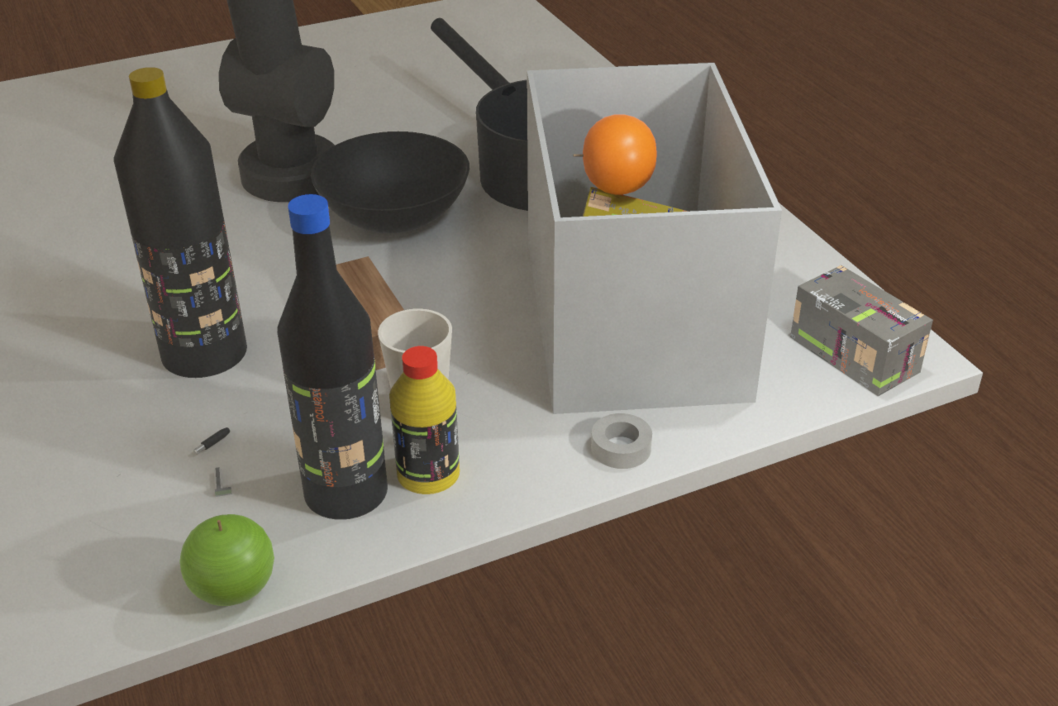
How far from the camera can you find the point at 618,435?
1192 millimetres

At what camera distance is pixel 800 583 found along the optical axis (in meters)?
1.985

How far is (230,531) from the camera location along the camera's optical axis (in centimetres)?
100.4

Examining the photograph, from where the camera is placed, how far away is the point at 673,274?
1.130 meters

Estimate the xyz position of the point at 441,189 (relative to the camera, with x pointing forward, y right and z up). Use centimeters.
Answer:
(152.5, -10.6, 19.9)

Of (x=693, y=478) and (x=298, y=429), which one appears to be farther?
(x=693, y=478)

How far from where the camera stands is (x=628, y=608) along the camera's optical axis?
194.8 cm

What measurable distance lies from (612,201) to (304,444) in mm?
433

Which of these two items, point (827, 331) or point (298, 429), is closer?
point (298, 429)

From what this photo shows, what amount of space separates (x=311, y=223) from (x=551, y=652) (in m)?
1.100

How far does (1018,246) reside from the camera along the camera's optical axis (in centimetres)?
274.4

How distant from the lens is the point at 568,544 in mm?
2055

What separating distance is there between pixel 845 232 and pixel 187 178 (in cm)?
194.5

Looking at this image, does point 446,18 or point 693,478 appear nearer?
point 693,478

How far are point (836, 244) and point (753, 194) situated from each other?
1653 mm

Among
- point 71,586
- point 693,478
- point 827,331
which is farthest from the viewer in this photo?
point 827,331

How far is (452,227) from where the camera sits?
1488 mm

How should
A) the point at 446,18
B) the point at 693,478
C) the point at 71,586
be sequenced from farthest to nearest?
the point at 446,18 > the point at 693,478 > the point at 71,586

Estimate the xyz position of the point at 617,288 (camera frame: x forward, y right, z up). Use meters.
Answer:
(1.134, 0.080, 0.059)

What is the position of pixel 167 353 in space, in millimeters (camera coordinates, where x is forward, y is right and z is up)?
(1259, -363, 0)

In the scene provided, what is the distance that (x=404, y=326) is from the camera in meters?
1.196

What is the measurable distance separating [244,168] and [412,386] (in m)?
0.583

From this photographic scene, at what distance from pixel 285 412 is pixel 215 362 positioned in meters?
0.099
